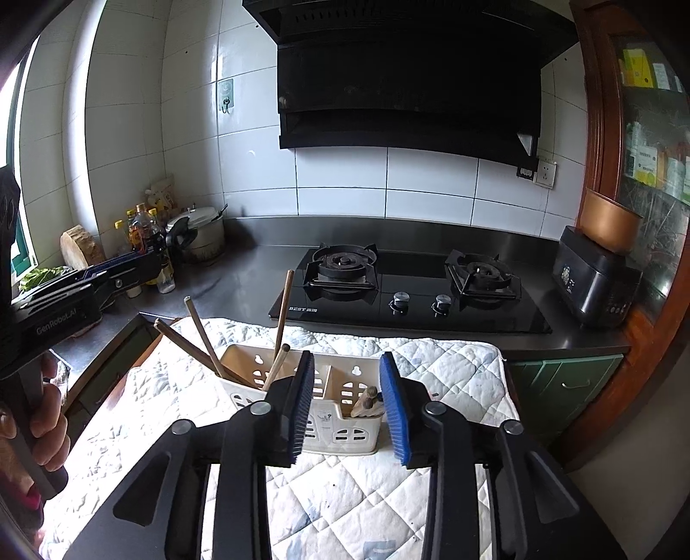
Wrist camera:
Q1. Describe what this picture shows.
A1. A black gripper with blue-edged jaws is held in front of a cream plastic caddy with wooden sticks on a white quilted cloth, in a kitchen with a black gas stove and white tiled walls.

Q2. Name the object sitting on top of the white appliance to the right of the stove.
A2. The appliance is black; a copper-coloured pot sits on it.

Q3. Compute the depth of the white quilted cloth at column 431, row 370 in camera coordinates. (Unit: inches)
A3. 17.7

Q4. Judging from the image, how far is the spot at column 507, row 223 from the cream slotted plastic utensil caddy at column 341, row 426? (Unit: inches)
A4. 38.1

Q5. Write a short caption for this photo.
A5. Gripper reaching toward a kitchen utensil caddy

